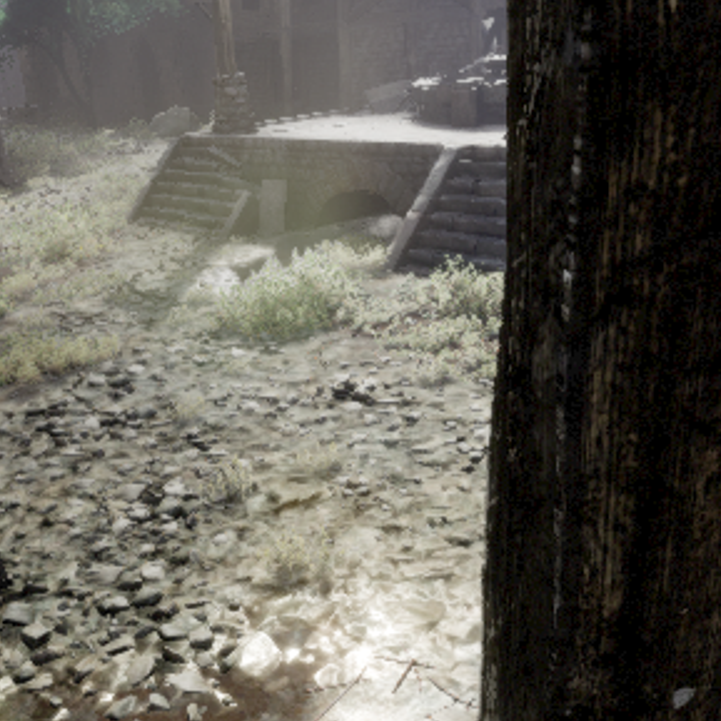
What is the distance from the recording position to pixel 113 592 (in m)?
5.10

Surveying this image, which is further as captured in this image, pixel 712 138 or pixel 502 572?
pixel 502 572

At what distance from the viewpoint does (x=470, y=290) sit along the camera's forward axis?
35.5 ft

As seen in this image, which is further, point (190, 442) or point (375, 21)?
point (375, 21)

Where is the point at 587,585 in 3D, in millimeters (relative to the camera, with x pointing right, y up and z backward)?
(305, -309, -1095)

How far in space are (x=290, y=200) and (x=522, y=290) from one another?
609 inches

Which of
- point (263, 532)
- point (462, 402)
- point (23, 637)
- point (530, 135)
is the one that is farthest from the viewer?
point (462, 402)

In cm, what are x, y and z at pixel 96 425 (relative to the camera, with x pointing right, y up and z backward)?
(-261, -65, -759)

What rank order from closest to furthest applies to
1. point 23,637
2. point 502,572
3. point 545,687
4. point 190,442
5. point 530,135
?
point 530,135 → point 545,687 → point 502,572 → point 23,637 → point 190,442

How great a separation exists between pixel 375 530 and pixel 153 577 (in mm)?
1607

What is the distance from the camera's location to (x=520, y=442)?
46.1 inches

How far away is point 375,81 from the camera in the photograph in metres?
32.5

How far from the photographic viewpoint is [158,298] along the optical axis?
11760 millimetres

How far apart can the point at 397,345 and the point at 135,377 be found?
3.01 meters

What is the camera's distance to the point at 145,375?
885cm

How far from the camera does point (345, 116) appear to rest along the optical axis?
20919 millimetres

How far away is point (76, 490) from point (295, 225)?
1038cm

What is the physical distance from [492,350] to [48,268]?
840 cm

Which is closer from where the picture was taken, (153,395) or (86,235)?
(153,395)

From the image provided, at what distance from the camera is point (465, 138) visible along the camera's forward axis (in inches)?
568

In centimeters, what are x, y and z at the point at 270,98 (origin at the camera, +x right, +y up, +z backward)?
(-421, 1164, -3697)

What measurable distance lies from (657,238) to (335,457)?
586 centimetres

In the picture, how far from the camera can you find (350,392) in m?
8.01
